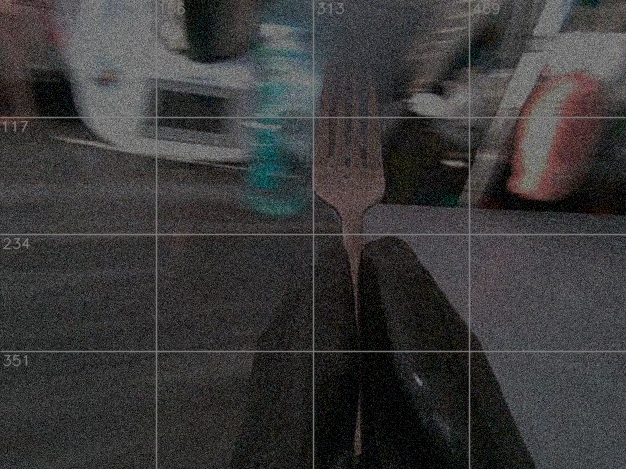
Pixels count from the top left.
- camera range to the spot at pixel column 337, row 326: 2.6 inches
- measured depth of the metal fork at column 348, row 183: 4.7 inches
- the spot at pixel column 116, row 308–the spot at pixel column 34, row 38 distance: 21.2 inches
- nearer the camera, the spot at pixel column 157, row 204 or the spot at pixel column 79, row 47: the spot at pixel column 157, row 204
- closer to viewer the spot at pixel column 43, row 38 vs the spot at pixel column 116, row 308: the spot at pixel column 116, row 308
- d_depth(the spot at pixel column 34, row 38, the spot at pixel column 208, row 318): 12.8 inches
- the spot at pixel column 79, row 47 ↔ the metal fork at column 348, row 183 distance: 20.1 inches
